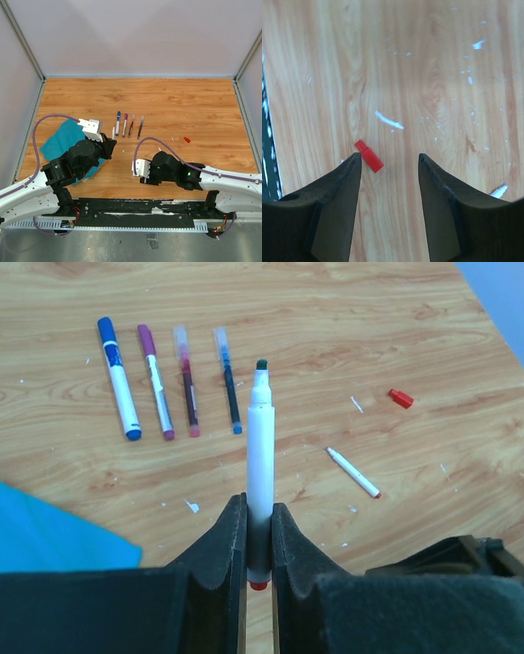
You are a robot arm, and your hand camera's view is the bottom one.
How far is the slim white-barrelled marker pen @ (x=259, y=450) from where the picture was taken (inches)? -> 4.7 in
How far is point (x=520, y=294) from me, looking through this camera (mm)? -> 650 mm
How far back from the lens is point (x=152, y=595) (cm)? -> 3.8 cm
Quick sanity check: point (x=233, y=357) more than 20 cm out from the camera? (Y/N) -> Y
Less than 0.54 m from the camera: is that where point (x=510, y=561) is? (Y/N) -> Y
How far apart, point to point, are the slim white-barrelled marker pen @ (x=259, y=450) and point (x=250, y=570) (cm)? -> 4.2 cm
